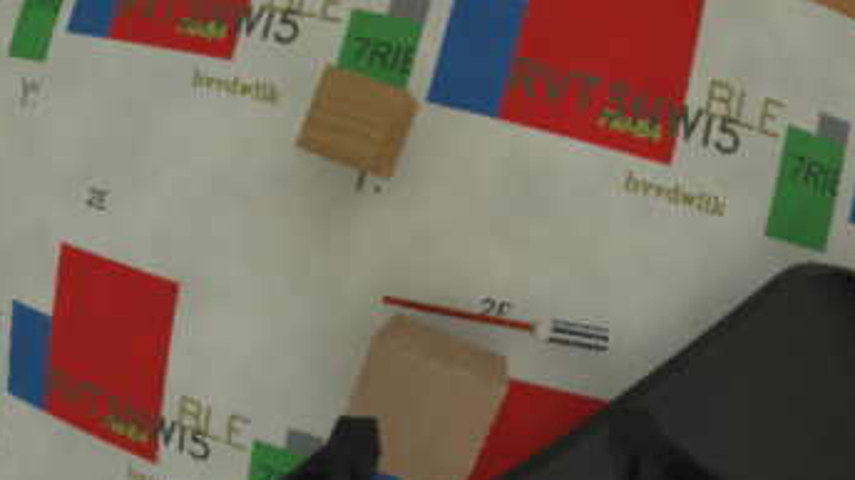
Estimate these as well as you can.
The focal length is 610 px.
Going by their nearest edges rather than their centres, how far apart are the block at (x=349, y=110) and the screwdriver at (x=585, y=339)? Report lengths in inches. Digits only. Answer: 2.5
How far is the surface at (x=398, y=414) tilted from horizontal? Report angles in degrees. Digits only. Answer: 0
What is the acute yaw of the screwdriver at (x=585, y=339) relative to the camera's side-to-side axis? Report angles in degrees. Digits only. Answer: 10
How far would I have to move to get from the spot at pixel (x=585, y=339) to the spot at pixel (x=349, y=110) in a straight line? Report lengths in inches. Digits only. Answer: 6.9
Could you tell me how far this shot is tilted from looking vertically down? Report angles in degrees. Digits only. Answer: 7
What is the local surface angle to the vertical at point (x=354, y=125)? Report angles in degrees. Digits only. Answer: 90
